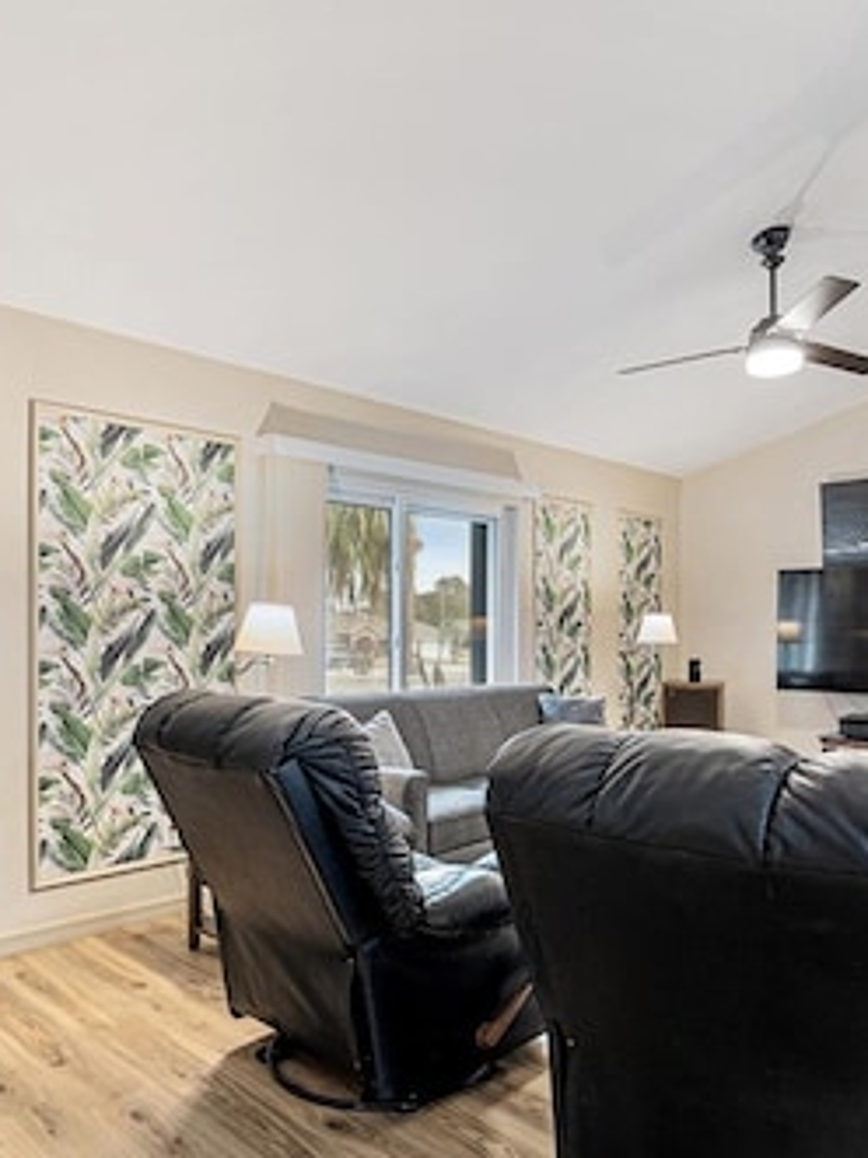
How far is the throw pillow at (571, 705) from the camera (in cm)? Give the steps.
Edge pixels: (538, 707), (605, 709)
Real span ≈ 37.0 cm
Span in the image = √((605 − 538)² + (709 − 707)²) = 67 px
Focal length ≈ 920 px
Depth = focal length × real span / span in the image = 920 × 37.0 / 67 = 508.1 cm
